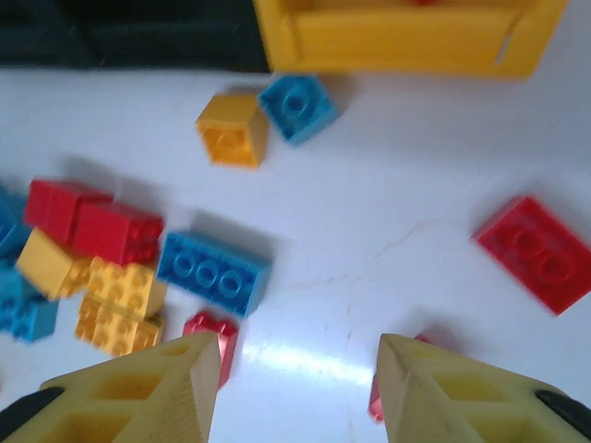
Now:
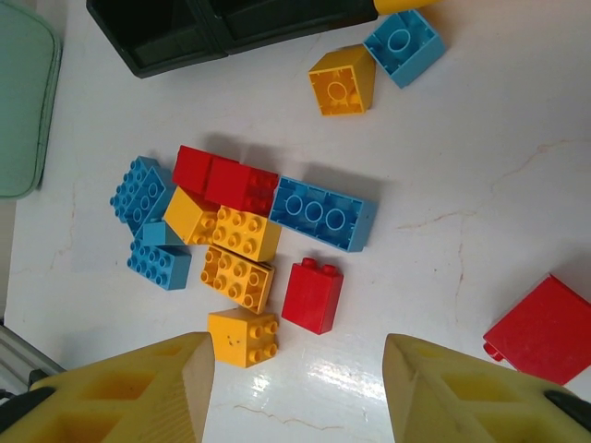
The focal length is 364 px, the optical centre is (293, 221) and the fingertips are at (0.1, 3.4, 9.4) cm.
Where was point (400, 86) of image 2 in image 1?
[293, 143]
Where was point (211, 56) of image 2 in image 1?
[68, 69]
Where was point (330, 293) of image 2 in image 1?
[226, 351]
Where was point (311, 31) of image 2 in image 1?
[197, 70]
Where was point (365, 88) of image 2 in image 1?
[258, 143]
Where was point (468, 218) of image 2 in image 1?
[355, 282]
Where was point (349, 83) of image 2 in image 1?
[242, 139]
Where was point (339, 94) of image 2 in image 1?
[231, 145]
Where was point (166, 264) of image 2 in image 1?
[26, 315]
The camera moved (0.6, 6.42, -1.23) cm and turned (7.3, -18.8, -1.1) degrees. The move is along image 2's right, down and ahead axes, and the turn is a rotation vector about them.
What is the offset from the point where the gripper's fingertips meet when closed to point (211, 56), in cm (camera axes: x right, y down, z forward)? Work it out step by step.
In image 1: (68, 69)
Lens distortion: small
Without the rotation = (68, 69) rotated by (-7.3, 18.8, 1.1) degrees = (217, 134)
Disparity in y = 134 − 56 = 78 px
Pixels from centre = 134 − 221 = -87 px
Depth = (focal length × move down − pixels from centre × move ahead) ÷ disparity = (364 × 6.42 − (-87) × (-1.23)) ÷ 78 = (2336.88 − 107.01) ÷ 78 = 2229.87 ÷ 78 = 28.6 cm
Right of the camera = (x − centre x) × depth ÷ focal length = (211 − 293) × 28.6 ÷ 364 = -6.4 cm
Down from the camera = (y − centre y) × depth ÷ focal length = (56 − 221) × 28.6 ÷ 364 = -13.0 cm
Offset = (right, down, depth) − fingertips = (-6.4, -13.0, 28.6) − (0.1, 3.4, 9.4) = (-6.5, -16.4, 19.2) cm
Between the fingers? no
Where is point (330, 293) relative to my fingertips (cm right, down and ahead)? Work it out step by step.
In image 1: (226, 351)
Lens distortion: small
Without the rotation = (226, 351) rotated by (-7.3, 18.8, 1.1) degrees = (343, 405)
Disparity in y = 405 − 293 = 112 px
Pixels from centre = 405 − 221 = 184 px
Depth = (focal length × move down − pixels from centre × move ahead) ÷ disparity = (364 × 6.42 − 184 × (-1.23)) ÷ 112 = (2336.88 − (-226.32)) ÷ 112 = 2563.2 ÷ 112 = 22.9 cm
Right of the camera = (x − centre x) × depth ÷ focal length = (330 − 293) × 22.9 ÷ 364 = 2.3 cm
Down from the camera = (y − centre y) × depth ÷ focal length = (293 − 221) × 22.9 ÷ 364 = 4.5 cm
Offset = (right, down, depth) − fingertips = (2.3, 4.5, 22.9) − (0.1, 3.4, 9.4) = (2.2, 1.1, 13.5) cm
Between the fingers? no
